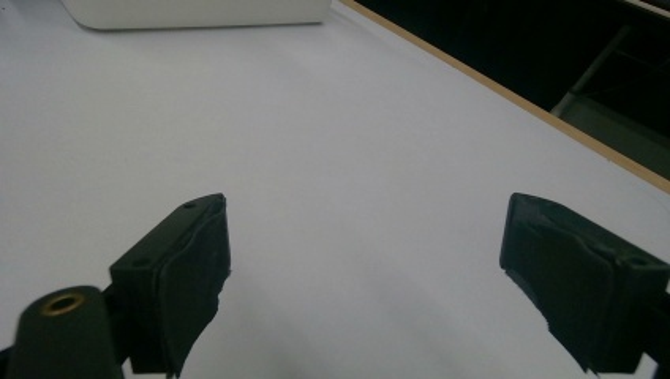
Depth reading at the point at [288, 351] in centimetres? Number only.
14.0
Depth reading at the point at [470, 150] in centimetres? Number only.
29.5
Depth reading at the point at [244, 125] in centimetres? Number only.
24.1
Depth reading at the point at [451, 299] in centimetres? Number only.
17.9
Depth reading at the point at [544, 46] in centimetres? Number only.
152.5
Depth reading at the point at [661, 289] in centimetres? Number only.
6.3
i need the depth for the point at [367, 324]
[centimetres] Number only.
15.7
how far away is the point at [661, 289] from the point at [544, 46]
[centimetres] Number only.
182.9
